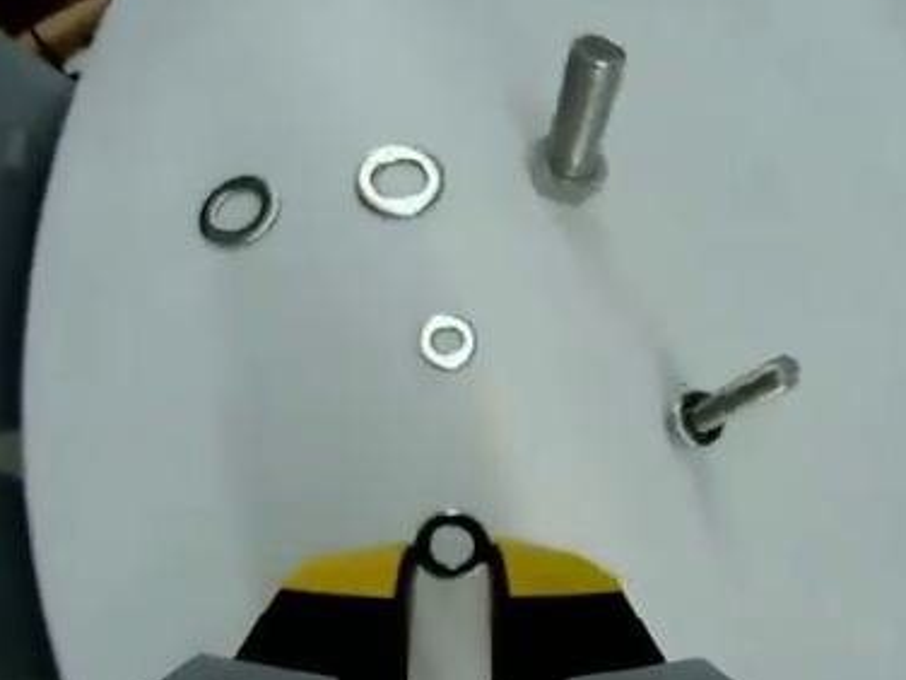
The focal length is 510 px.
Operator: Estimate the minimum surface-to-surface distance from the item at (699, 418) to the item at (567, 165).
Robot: 0.085 m
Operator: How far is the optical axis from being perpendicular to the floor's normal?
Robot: 69°
